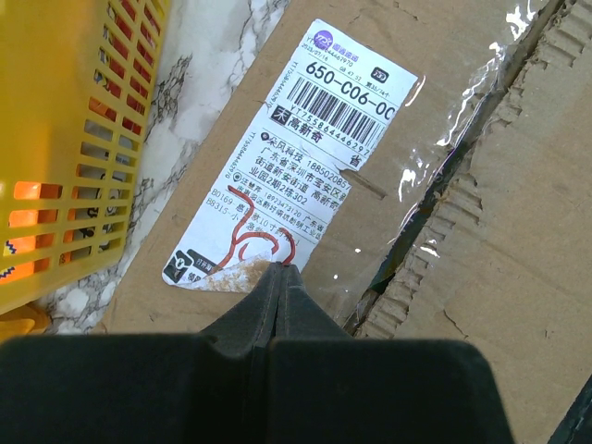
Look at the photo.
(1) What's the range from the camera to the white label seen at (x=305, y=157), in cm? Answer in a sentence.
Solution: The z-distance from the camera to the white label seen at (x=305, y=157) is 14.9cm.
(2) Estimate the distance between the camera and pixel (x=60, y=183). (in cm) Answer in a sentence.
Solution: The image puts pixel (x=60, y=183) at a depth of 21.7cm.
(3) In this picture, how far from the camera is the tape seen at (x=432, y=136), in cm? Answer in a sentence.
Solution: From the viewpoint of this photo, the tape seen at (x=432, y=136) is 14.7cm away.
